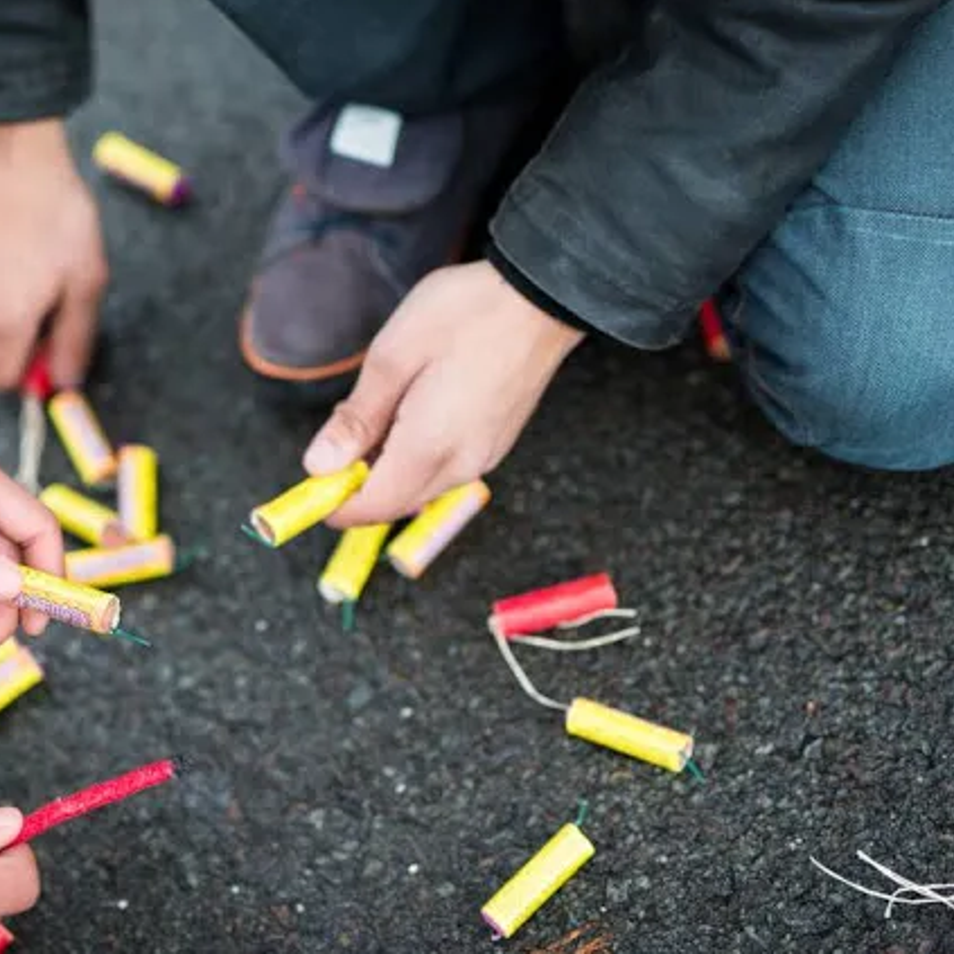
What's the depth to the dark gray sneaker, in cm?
118.5 cm
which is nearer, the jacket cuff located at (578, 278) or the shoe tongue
the jacket cuff
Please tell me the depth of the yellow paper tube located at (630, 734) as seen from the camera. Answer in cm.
105.3 cm
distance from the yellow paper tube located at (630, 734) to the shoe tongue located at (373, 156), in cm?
32.0 cm
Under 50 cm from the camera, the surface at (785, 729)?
no
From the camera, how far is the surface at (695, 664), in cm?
108.8 cm
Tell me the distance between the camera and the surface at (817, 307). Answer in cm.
104.7 cm
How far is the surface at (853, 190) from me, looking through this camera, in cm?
104.4 cm
